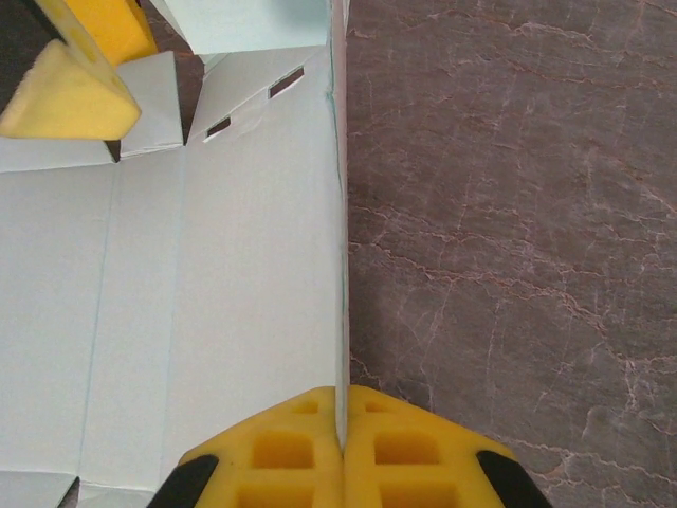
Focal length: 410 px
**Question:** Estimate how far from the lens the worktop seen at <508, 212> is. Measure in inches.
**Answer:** About 7.5in

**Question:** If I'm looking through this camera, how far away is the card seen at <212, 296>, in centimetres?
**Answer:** About 16.4cm

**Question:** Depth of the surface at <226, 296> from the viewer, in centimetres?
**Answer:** About 16.0cm

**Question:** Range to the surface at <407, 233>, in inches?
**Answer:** About 7.6in

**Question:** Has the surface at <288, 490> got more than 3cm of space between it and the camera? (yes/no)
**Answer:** Yes

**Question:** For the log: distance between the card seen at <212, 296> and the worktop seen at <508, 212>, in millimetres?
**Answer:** About 136mm

